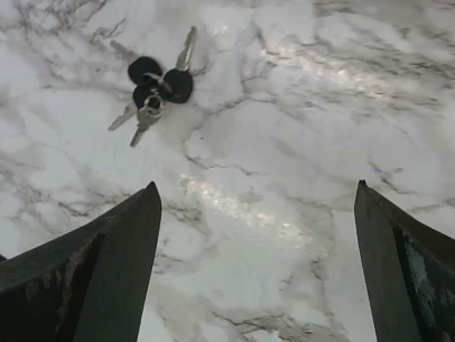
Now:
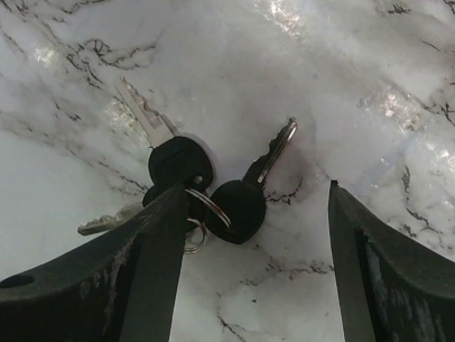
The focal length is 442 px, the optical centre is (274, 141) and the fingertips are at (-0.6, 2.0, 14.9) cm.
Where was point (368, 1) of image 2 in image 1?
out of view
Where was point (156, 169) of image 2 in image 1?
[133, 77]
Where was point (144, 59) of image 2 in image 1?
[121, 28]
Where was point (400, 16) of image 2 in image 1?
out of view
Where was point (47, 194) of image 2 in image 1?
[92, 115]
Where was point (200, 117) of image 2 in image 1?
[151, 45]
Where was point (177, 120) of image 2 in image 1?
[142, 51]
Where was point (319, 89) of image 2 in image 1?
[202, 6]
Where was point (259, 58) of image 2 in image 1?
[171, 5]
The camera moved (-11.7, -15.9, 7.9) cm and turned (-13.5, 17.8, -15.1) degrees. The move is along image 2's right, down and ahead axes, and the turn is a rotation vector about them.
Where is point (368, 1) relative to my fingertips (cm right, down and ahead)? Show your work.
Match in image 1: out of view, so can't triangulate
Depth by eye ≈ 16.2 cm
Right of the camera = (x − centre x) × depth ÷ focal length = (368 − 274) × 16.2 ÷ 442 = 3.4 cm
Down from the camera = (y − centre y) × depth ÷ focal length = (1 − 141) × 16.2 ÷ 442 = -5.1 cm
Offset = (right, down, depth) − fingertips = (3.4, -5.1, 16.2) − (-0.6, 2.0, 14.9) = (4.0, -7.1, 1.3) cm
Between the fingers? no
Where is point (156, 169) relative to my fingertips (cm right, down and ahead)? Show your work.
Match in image 1: (133, 77)
Lens distortion: small
With the camera's turn undone = (133, 77) rotated by (13.5, -17.8, 15.1) degrees = (-16, -122)
Disparity in y = -122 − 169 = -291 px
Pixels from centre = -122 − 141 = -263 px
Depth = (focal length × move down − pixels from centre × move ahead) ÷ disparity = (442 × (-15.9) − (-263) × 7.9) ÷ (-291) = (-7027.8 − (-2077.7)) ÷ (-291) = -4950.1 ÷ (-291) = 17.0 cm
Right of the camera = (x − centre x) × depth ÷ focal length = (156 − 274) × 17.0 ÷ 442 = -4.5 cm
Down from the camera = (y − centre y) × depth ÷ focal length = (169 − 141) × 17.0 ÷ 442 = 1.1 cm
Offset = (right, down, depth) − fingertips = (-4.5, 1.1, 17.0) − (-0.6, 2.0, 14.9) = (-3.9, -0.9, 2.1) cm
Between the fingers? no
